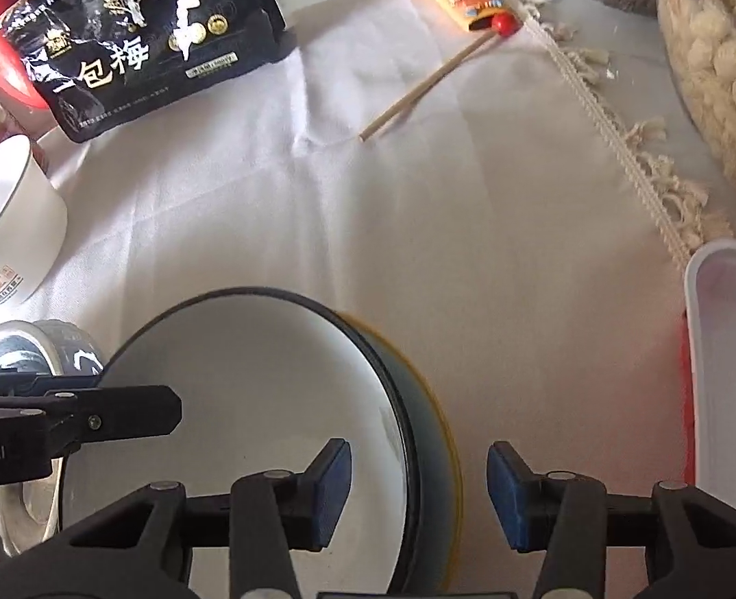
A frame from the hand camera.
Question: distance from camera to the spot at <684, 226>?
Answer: ~23.2 centimetres

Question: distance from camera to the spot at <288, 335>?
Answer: ~15.7 centimetres

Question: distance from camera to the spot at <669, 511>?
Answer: ~7.0 centimetres

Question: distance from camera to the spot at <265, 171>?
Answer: ~33.7 centimetres

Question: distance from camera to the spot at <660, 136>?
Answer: ~26.5 centimetres

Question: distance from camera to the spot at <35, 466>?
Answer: ~11.6 centimetres

